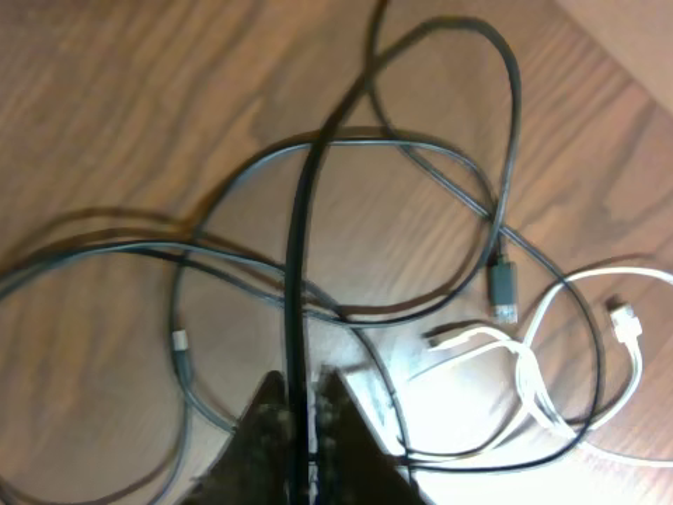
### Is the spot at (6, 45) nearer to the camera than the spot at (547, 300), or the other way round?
spot at (6, 45)

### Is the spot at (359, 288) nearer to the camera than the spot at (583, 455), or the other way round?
spot at (359, 288)

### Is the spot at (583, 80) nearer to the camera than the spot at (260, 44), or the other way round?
spot at (260, 44)

